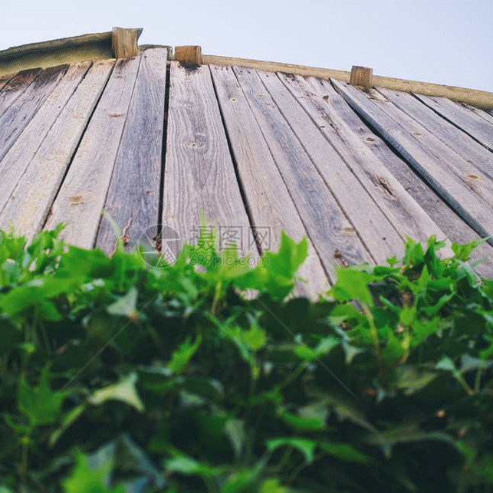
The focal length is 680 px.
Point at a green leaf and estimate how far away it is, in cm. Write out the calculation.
Location: (40, 400)
Opposite edges: (23, 376), (50, 422)
Span in pixels = √((50 − 23)² + (422 − 376)²) = 53 px
Actual span ≈ 7.2 cm
Distance from the camera = focal length × actual span ÷ span in pixels = 680 × 7.2 ÷ 53 = 92.4 cm
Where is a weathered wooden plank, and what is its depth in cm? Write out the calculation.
Location: (263, 180)
Opposite edges: (212, 65), (313, 295)
Span in pixels = √((313 − 212)² + (295 − 65)²) = 251 px
Actual span ≈ 67.8 cm
Distance from the camera = focal length × actual span ÷ span in pixels = 680 × 67.8 ÷ 251 = 183.7 cm
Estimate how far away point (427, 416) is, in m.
0.978
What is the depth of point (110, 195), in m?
1.732
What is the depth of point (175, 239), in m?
1.582
